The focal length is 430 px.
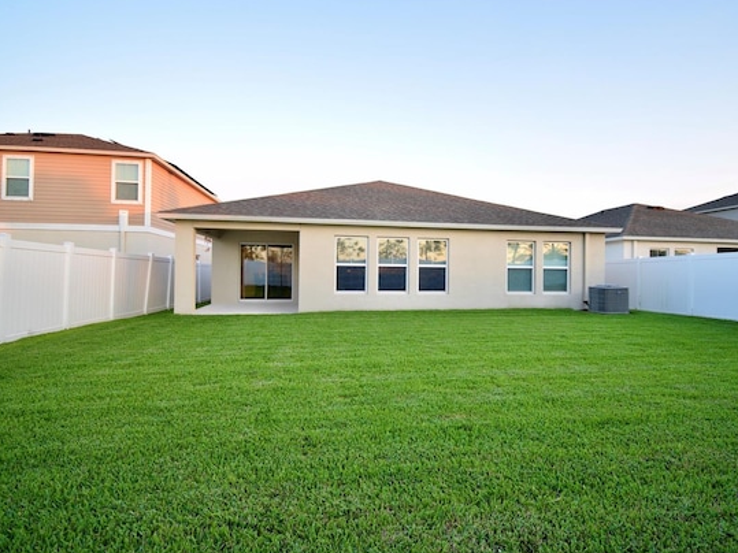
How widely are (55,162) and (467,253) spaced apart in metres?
15.6

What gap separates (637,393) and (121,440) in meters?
4.81

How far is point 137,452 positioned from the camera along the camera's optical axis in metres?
3.11

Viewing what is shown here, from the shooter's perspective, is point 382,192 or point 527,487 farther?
point 382,192

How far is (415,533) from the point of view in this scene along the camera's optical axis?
6.93 feet

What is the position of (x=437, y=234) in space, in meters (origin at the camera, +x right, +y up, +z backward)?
(2.26, 1.37, -13.98)

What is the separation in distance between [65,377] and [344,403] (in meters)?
3.53

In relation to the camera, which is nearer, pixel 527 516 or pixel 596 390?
pixel 527 516

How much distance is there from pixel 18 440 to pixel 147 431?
88 centimetres

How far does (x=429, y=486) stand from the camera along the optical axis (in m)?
2.56

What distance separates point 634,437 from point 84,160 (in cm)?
1926

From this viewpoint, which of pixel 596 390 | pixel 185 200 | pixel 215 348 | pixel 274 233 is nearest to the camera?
pixel 596 390

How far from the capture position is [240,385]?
4.88m

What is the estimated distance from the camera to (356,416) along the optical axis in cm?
377

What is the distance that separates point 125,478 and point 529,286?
45.1 feet

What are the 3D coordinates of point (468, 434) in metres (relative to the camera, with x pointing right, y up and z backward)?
(0.79, -1.24, -3.35)

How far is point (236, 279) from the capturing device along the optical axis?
1630 cm

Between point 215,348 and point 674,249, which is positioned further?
point 674,249

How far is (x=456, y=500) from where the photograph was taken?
2404mm

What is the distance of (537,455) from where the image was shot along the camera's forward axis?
2946 mm

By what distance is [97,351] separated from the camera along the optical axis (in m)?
6.90

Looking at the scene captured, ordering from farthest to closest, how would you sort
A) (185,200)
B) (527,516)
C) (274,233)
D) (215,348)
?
(185,200), (274,233), (215,348), (527,516)

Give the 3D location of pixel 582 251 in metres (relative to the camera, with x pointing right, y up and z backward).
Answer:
(7.43, 0.88, -14.54)
